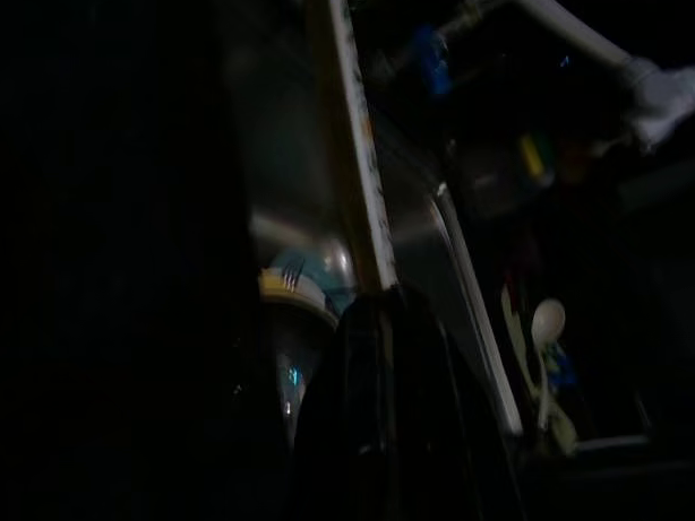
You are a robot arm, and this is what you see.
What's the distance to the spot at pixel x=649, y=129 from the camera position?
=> ~356 mm
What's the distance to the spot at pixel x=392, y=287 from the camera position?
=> ~102 mm
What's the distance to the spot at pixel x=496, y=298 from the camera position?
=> ~694 mm
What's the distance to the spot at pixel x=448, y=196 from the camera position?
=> ~704 mm
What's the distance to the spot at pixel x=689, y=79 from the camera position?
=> ~338 mm
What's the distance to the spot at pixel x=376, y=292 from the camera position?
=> ~105 mm
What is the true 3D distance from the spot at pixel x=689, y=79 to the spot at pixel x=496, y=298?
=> ~406 mm
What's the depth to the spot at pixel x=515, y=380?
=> ~654 mm
